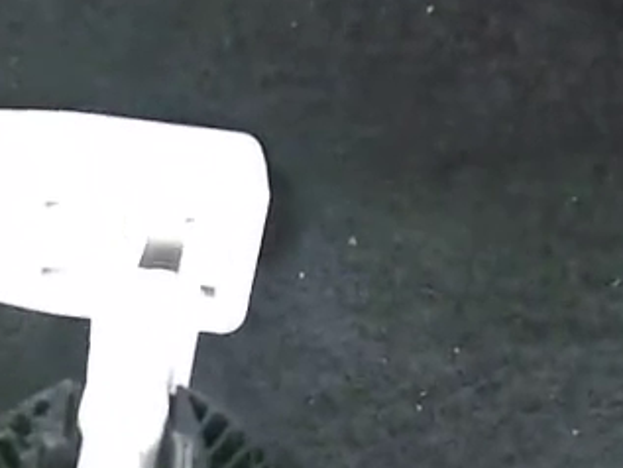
**checking depth order, point (79, 83) or point (405, 386) nearer the camera?**
point (79, 83)

**Find out if point (130, 242) is farther than 20 cm from the camera**
no

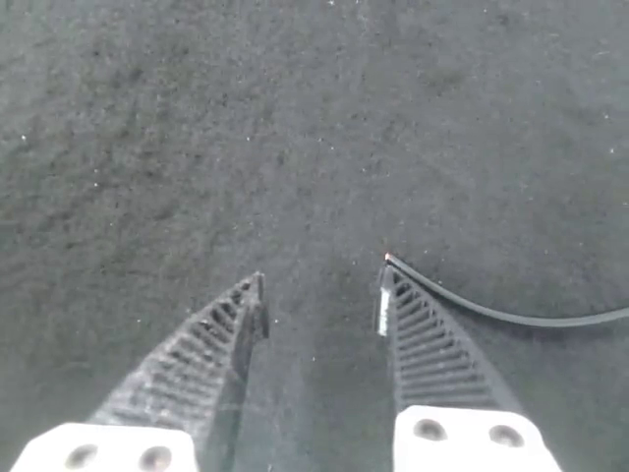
**Find out if point (353, 404) is farther than 30 cm from the camera**
no

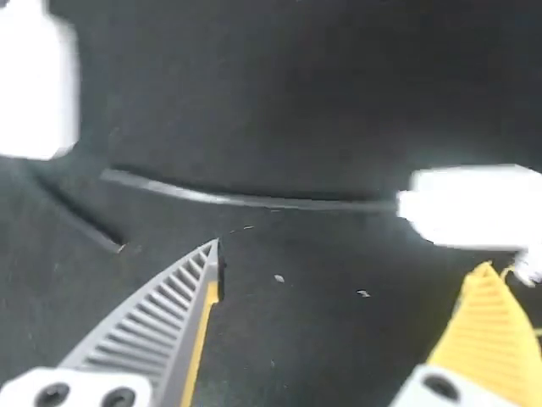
**Find out if point (262, 153) is farther than 13 cm from the camera**
yes

